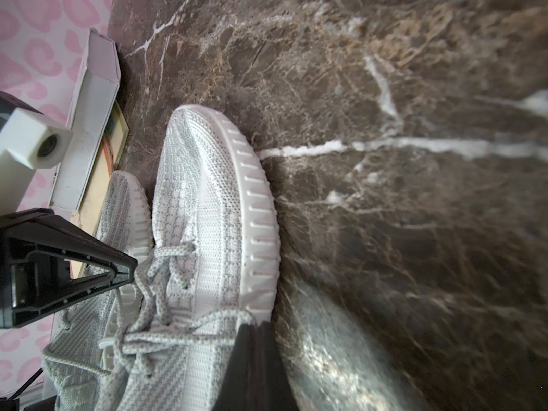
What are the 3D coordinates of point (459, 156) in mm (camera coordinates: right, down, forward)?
(69, -17, 94)

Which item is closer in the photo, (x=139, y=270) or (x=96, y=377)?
(x=139, y=270)

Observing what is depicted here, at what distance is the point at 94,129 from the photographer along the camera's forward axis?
331mm

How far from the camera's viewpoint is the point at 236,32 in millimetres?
182

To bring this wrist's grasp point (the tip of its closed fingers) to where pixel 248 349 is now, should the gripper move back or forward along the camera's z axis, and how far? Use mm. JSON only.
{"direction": "back", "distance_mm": 18}

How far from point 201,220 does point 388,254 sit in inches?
3.73

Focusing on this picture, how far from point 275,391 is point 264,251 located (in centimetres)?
6.1

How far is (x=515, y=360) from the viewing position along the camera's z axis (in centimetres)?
8.2

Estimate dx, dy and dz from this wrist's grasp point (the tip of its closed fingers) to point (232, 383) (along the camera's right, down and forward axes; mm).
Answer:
(-2, -4, -31)

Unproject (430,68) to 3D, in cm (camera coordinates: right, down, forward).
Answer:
(6.4, -5.3, 10.2)

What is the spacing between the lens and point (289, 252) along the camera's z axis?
135mm

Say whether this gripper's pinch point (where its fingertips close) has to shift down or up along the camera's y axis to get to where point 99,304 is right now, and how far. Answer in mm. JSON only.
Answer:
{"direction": "down", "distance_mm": 40}

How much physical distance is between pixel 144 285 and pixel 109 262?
65 mm

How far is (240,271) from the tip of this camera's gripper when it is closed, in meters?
0.029

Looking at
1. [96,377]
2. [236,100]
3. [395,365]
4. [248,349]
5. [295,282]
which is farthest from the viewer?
[96,377]

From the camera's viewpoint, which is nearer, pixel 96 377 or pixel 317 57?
pixel 317 57

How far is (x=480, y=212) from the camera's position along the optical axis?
9.0cm

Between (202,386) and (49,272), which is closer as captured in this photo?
(202,386)

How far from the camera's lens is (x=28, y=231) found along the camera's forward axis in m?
0.133

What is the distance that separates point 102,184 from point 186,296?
1.051 feet

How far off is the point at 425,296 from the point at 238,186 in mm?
92

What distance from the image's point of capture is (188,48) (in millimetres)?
227

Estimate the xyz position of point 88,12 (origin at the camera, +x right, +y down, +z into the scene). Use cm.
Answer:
(-39.5, -38.3, 45.1)

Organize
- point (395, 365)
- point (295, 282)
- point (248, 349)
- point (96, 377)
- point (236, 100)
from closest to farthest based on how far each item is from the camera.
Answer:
point (248, 349), point (395, 365), point (295, 282), point (236, 100), point (96, 377)

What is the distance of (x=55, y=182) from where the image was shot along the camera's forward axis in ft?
1.152

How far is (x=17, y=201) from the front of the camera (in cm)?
14.1

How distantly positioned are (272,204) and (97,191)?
36.9cm
